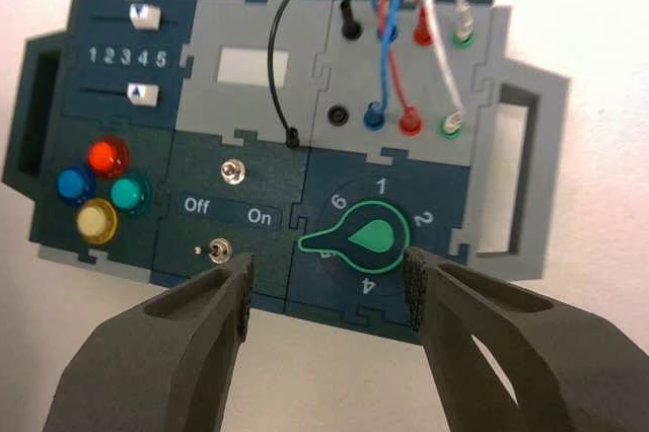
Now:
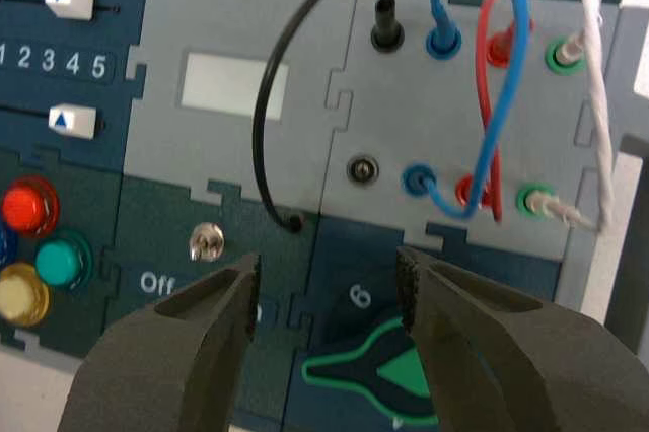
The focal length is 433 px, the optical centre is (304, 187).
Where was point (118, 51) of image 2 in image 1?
[174, 48]
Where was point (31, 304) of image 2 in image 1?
[105, 226]
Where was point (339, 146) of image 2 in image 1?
[322, 101]
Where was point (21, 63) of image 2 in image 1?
[107, 60]
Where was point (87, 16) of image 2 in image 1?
[156, 27]
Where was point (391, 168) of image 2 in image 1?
[357, 113]
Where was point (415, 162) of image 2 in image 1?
[372, 108]
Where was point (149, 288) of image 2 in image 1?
[191, 208]
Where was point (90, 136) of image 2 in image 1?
[154, 104]
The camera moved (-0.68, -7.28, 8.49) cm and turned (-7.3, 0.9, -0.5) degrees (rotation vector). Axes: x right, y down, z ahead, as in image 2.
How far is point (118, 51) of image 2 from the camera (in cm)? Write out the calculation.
In image 1: (174, 48)
Lens distortion: small
Without the rotation = (174, 48) rotated by (7.3, -0.9, 0.5) degrees = (161, -18)
Parallax in y = -18 − 51 = -69 px
Pixels from centre = -18 − 187 = -205 px
Depth = (focal length × move down − pixels from centre × move ahead) ÷ parallax = (433 × (-7.28) − (-205) × 8.49) ÷ (-69) = (-3152.24 − (-1740.45)) ÷ (-69) = -1411.79 ÷ (-69) = 20.5 cm
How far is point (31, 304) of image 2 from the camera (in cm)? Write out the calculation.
In image 1: (105, 226)
Lens distortion: small
Without the rotation = (105, 226) rotated by (7.3, -0.9, 0.5) degrees = (97, 169)
Parallax in y = 169 − 304 = -135 px
Pixels from centre = 169 − 187 = -18 px
Depth = (focal length × move down − pixels from centre × move ahead) ÷ parallax = (433 × (-7.28) − (-18) × 8.49) ÷ (-135) = (-3152.24 − (-152.82)) ÷ (-135) = -2999.42 ÷ (-135) = 22.2 cm
